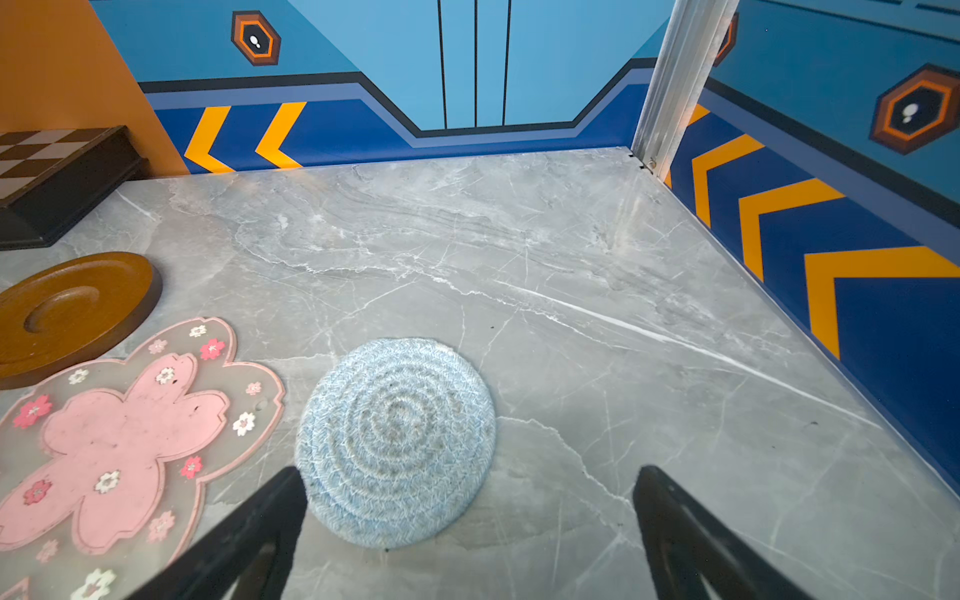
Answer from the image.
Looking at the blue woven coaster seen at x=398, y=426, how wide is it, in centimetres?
Just about 10.6cm.
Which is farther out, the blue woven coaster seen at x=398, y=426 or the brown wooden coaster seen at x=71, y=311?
The brown wooden coaster sits farther back.
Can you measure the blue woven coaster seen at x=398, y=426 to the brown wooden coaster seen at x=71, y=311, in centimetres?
They're about 25.9cm apart.
